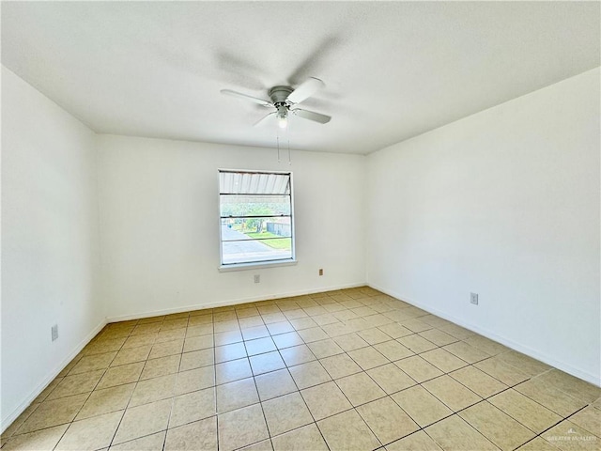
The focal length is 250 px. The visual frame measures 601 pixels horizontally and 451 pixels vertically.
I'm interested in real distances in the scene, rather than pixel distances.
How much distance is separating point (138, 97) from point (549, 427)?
372 cm

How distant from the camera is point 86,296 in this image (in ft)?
8.92

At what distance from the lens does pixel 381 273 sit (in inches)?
164

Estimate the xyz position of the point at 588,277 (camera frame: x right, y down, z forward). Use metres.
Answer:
(2.20, 0.40, 1.93)

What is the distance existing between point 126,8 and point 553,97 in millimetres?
3021

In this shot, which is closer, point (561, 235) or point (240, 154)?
point (561, 235)

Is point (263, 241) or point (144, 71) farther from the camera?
point (263, 241)

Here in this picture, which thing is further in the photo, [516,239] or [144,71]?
[516,239]

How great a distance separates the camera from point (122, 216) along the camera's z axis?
10.3ft

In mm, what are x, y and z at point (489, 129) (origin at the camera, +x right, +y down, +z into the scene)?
(1885, -959, 2523)

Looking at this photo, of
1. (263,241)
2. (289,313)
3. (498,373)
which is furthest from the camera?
(263,241)

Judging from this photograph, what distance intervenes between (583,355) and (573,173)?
1413 mm

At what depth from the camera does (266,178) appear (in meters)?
3.91

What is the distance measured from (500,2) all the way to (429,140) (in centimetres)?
206

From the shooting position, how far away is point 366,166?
4.42m

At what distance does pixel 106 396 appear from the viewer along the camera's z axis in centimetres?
187

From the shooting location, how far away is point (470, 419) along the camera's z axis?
160 cm

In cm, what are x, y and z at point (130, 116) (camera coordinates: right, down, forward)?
(-170, -108, 253)

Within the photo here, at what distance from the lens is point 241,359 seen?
2330 mm

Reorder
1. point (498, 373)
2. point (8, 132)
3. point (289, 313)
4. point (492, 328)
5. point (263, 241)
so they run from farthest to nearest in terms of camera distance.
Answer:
point (263, 241) > point (289, 313) > point (492, 328) > point (498, 373) > point (8, 132)

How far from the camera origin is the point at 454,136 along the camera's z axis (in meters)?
2.88

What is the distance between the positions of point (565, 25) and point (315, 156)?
9.73 ft

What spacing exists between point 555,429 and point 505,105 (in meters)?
2.53
